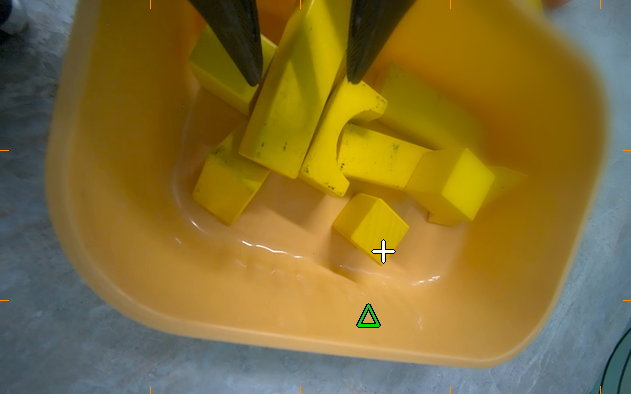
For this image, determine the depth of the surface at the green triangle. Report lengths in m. 0.127
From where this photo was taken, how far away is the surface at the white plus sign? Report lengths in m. 0.136
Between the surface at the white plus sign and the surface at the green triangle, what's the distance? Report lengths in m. 0.035
